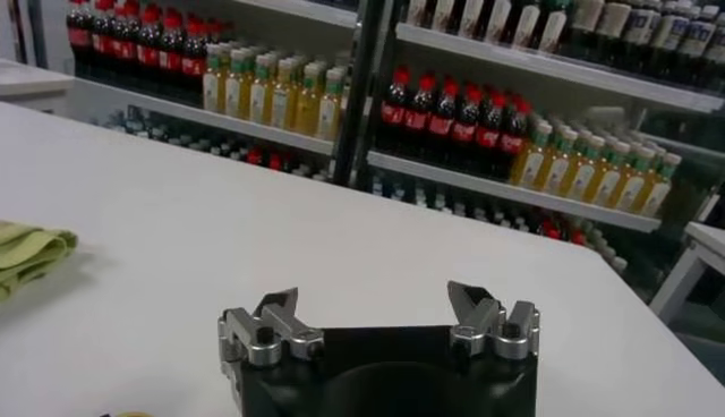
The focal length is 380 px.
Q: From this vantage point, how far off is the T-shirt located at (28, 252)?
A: The camera is 310mm from the T-shirt located at (28, 252).
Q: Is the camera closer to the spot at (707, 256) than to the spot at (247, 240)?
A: No.
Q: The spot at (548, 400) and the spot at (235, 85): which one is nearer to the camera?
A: It looks like the spot at (548, 400) is nearer.
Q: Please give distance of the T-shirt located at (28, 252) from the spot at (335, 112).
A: My estimate is 892mm.
